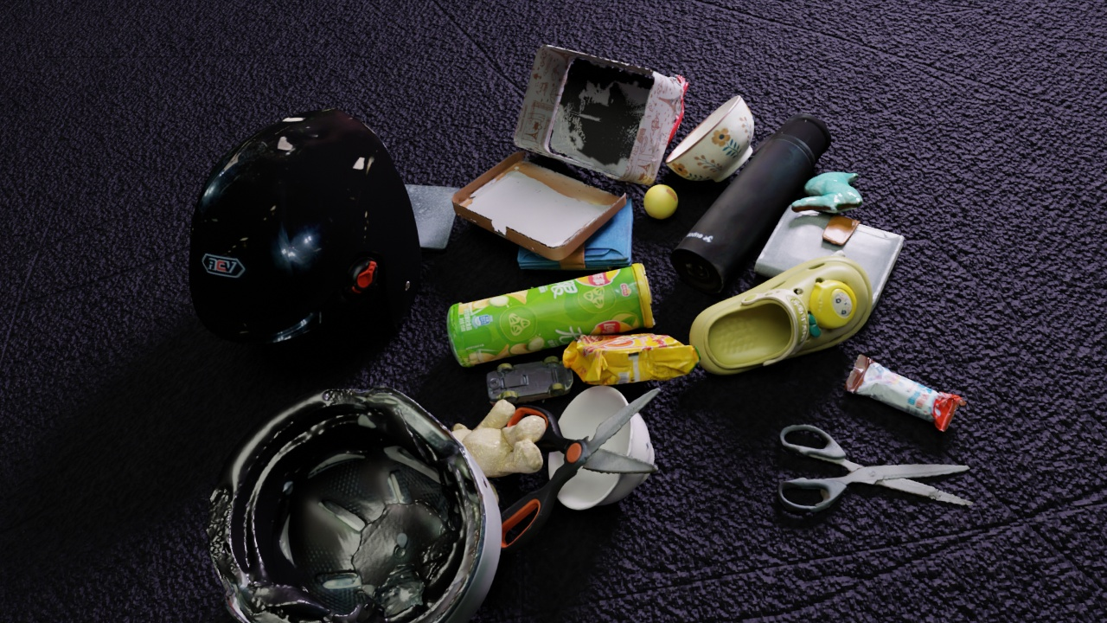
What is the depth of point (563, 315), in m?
0.822
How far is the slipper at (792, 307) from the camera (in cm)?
78.8
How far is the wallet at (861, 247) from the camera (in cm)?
86.3
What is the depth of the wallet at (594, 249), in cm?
93.8
